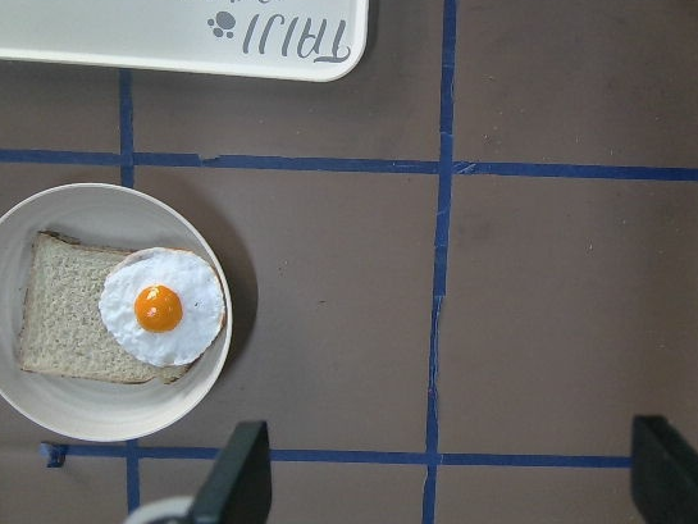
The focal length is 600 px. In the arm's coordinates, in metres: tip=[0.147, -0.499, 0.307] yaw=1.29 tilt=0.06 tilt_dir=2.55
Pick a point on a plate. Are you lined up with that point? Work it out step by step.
Plate: pixel (108, 215)
Where the gripper would land: (412, 267)
Offset right in the picture ≈ -0.232 m
Offset up in the picture ≈ 0.046 m
Picture right, in the arm's axes = (cos(yaw), sin(yaw)) = (cos(1.29), sin(1.29)) = (0.277, 0.961)
Picture up, in the arm's axes = (-sin(yaw), cos(yaw)) = (-0.961, 0.277)
Move = offset right × picture right + offset up × picture up = -0.232 × (0.277, 0.961) + 0.046 × (-0.961, 0.277) = (-0.108, -0.210) m
Goal = tip + move = (0.147, -0.499) + (-0.108, -0.210) = (0.039, -0.709) m
Length of the move = √((-0.108)² + (-0.210)²) = 0.236 m
Lined up (within 0.02 m)? 0.236 ≥ 0.02, so no
